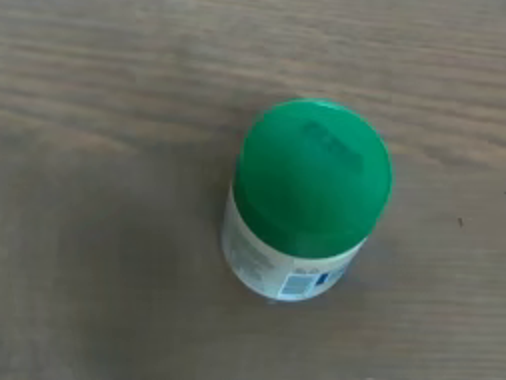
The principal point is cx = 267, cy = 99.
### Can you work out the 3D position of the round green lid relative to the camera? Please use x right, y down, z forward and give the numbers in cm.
(1.9, 2.8, 27.0)

